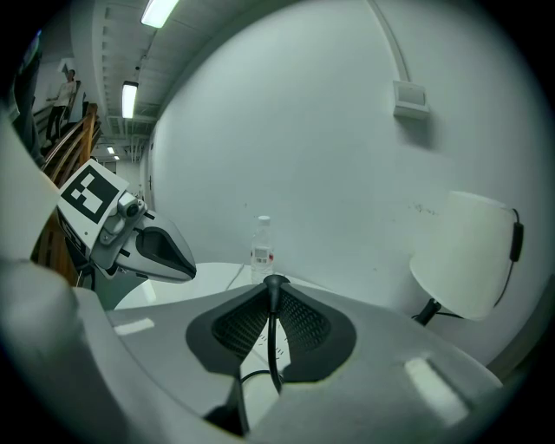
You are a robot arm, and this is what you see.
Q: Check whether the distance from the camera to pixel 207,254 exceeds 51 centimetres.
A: Yep.
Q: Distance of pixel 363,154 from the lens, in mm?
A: 272 millimetres.
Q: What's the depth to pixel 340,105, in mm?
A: 268 millimetres.
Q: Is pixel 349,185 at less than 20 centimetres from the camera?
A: Nope.
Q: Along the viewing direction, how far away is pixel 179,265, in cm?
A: 14.9 centimetres.
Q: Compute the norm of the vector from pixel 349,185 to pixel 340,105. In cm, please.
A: 22.8 centimetres.
